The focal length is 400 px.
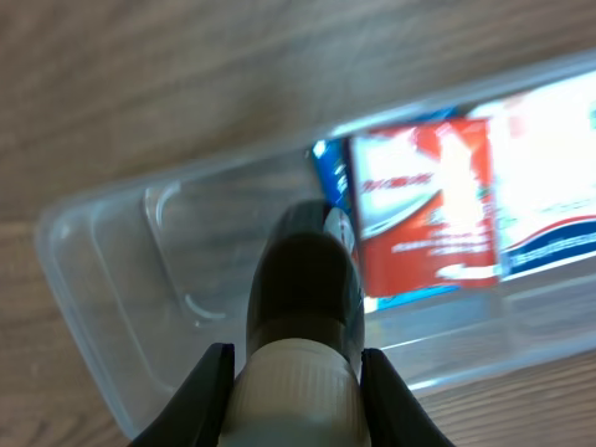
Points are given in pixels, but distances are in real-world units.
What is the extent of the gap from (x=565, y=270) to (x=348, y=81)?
20.6 cm

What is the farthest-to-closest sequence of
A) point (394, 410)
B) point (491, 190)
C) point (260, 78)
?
point (260, 78) → point (491, 190) → point (394, 410)

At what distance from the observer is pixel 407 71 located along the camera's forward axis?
25.2 centimetres

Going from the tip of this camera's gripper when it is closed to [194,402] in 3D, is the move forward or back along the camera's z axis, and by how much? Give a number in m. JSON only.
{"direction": "back", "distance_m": 0.029}

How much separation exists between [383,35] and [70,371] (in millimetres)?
325

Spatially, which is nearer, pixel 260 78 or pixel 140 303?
pixel 260 78

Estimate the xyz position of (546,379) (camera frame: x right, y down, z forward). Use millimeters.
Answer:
(196, 123, 317)

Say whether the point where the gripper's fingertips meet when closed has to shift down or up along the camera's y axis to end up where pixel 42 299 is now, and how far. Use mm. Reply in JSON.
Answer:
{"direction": "down", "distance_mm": 21}

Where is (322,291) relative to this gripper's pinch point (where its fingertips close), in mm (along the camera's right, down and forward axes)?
(8, -16, 11)

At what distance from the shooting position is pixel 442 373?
31.2 cm

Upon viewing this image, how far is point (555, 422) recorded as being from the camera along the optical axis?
32.9 cm

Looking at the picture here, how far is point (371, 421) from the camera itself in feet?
0.245

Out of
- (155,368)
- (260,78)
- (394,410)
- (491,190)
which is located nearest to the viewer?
(394,410)

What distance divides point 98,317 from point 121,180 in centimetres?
10.4

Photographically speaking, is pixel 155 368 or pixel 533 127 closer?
pixel 533 127

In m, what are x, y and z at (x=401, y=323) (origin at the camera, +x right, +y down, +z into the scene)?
(0.077, 0.074, 0.299)

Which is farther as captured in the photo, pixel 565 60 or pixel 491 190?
pixel 565 60

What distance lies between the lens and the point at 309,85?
0.829 ft

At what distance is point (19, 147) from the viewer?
0.257m

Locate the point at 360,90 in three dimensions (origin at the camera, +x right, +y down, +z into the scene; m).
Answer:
(0.039, -0.084, 0.254)

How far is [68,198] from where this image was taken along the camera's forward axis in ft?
0.877

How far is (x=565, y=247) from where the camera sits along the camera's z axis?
0.786 feet

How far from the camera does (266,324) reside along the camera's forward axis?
0.097m

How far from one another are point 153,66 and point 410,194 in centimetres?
17.3

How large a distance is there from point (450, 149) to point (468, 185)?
2.1 cm

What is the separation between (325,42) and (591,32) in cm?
16.5

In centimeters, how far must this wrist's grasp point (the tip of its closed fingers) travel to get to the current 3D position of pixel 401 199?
13.1
